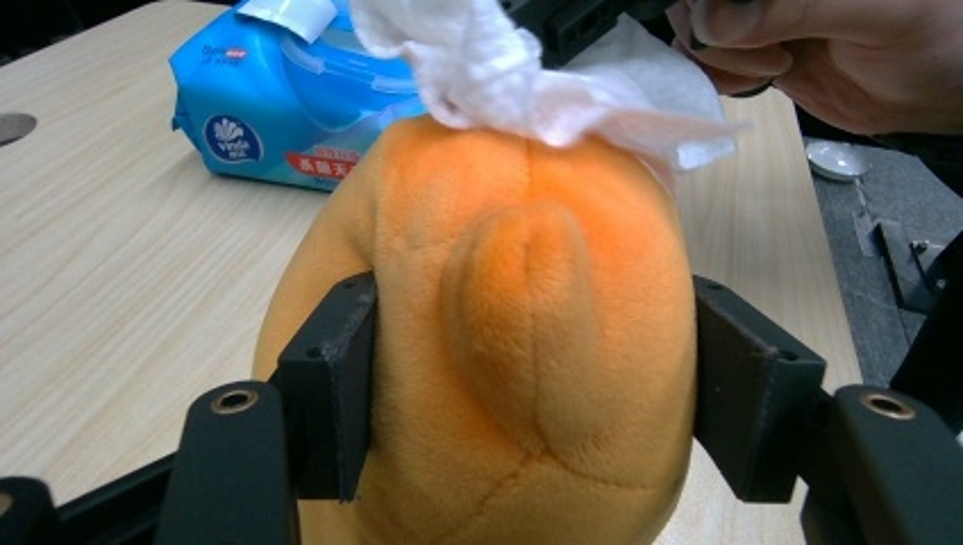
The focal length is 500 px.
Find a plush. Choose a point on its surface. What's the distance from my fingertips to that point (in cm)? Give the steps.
Where the fingertips would meet: at (523, 305), depth: about 11.4 cm
Plush: at (512, 232), depth: about 7.6 cm
Ahead = object depth - fingertip depth = 7.6 - 11.4 = -3.8 cm
Right of the fingertips: about -0.5 cm
Down from the fingertips: about -1.4 cm
Straight-line distance = sqrt(ahead^2 + right^2 + down^2) = sqrt((-3.8)^2 + (-0.5)^2 + (-1.4)^2) = 4.1 cm
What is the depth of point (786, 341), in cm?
7.4
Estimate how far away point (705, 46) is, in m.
0.151
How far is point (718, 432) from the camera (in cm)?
8.2
